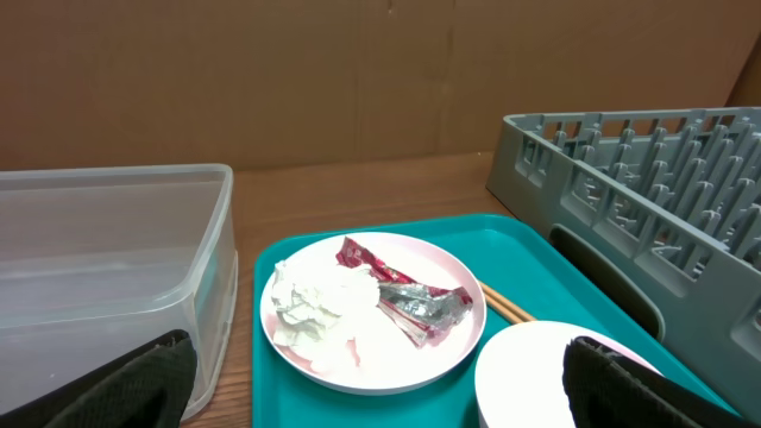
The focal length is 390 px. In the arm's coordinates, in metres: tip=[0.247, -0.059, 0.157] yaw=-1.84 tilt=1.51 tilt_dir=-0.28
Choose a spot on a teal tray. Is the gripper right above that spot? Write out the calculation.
Teal tray: pixel (505, 253)
Spot straight below the gripper: below the image
Gap right in the image ≈ 0.144 m
Gap up in the image ≈ 0.278 m
Image right, in the arm's axes = (cos(yaw), sin(yaw)) = (cos(-1.84), sin(-1.84)) = (-0.266, -0.964)
Image up, in the arm's axes = (-sin(yaw), cos(yaw)) = (0.964, -0.266)
Move = gap right × image right + gap up × image up = 0.144 × (-0.266, -0.964) + 0.278 × (0.964, -0.266) = (0.230, -0.213) m
Target = tip + move = (0.247, -0.059) + (0.230, -0.213) = (0.477, -0.272) m
Length of the move = √(0.230² + (-0.213)²) = 0.313 m
Lined up (within 0.02 m)? 0.313 ≥ 0.02, so no
